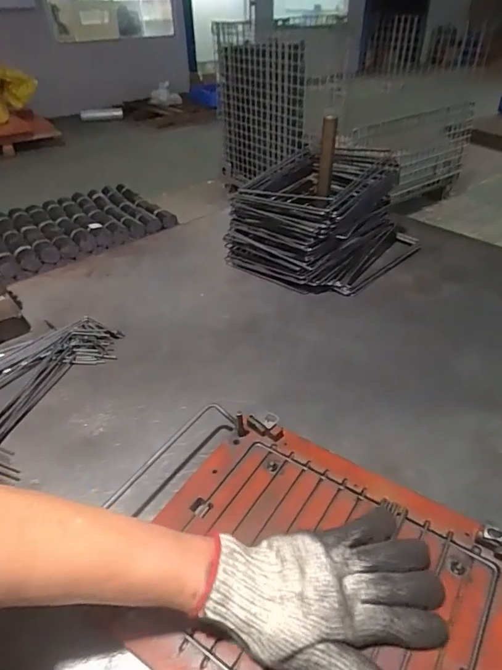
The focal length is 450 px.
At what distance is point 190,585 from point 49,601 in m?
0.090

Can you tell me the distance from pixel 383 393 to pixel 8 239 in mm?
2172

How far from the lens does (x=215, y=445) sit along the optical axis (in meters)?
0.502

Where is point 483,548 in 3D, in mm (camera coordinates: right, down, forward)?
(200, 183, 390)

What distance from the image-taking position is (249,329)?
26.34 inches

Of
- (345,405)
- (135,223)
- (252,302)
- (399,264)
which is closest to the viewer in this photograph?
(345,405)

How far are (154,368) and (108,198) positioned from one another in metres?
2.092

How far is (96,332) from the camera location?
2.186 feet

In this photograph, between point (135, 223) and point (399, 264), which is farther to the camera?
point (135, 223)

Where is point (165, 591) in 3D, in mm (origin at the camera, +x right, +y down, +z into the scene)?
(-59, 176, 311)

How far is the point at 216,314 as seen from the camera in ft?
2.335

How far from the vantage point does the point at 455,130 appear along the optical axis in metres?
2.497

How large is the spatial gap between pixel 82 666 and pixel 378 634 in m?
0.225

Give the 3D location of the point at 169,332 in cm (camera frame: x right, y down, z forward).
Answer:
(-12.3, -0.4, 69.0)

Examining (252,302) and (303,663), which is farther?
(252,302)

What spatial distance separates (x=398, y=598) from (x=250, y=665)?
12.0 cm

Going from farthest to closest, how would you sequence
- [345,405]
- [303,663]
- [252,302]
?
[252,302]
[345,405]
[303,663]

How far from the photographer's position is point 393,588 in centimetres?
34.9

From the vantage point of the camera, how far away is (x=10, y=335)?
68.6 cm

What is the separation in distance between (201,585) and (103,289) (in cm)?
61.4

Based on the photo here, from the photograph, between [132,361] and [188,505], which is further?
[132,361]

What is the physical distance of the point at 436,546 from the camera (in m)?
0.393

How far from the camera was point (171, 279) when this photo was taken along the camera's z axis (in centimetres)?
83.0
